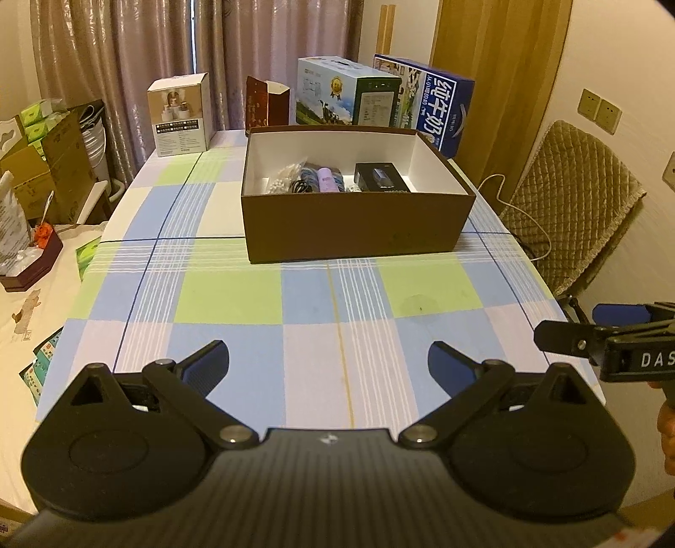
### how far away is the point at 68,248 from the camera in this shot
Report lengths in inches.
31.6 inches.

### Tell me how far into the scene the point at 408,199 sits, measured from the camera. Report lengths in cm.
41.4 centimetres.

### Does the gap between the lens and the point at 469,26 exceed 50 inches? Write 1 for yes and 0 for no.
0

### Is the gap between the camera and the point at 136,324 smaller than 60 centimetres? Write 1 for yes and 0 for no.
1

